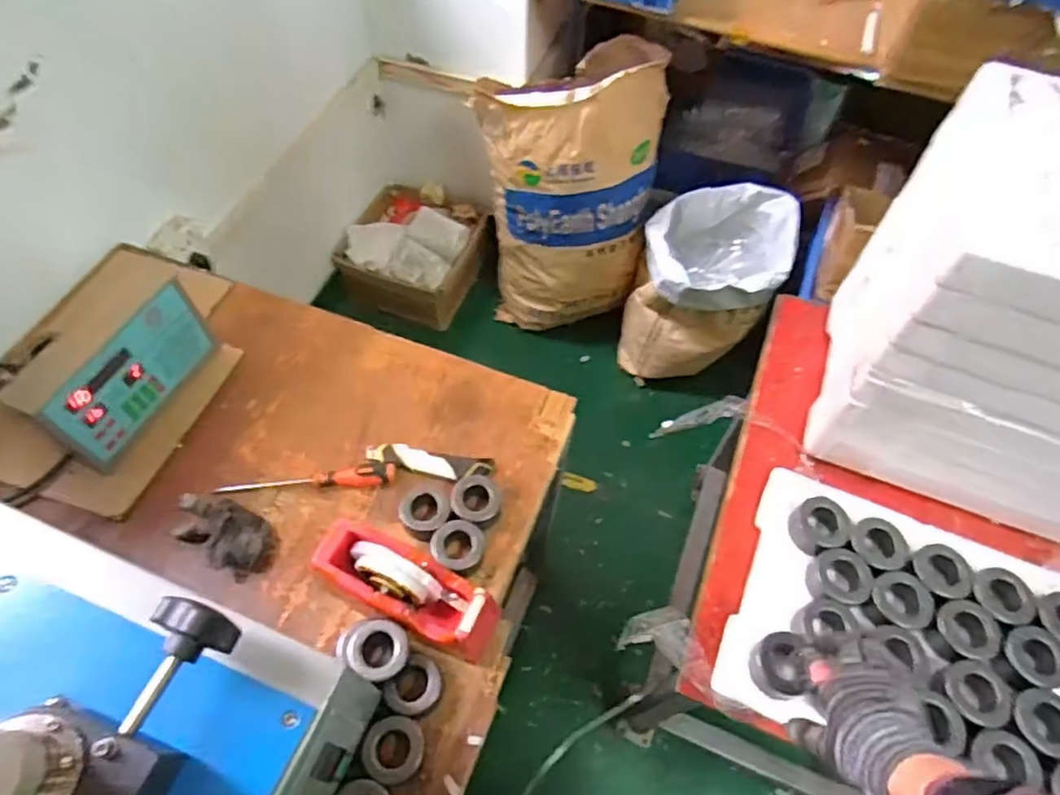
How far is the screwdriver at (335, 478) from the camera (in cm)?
82.1
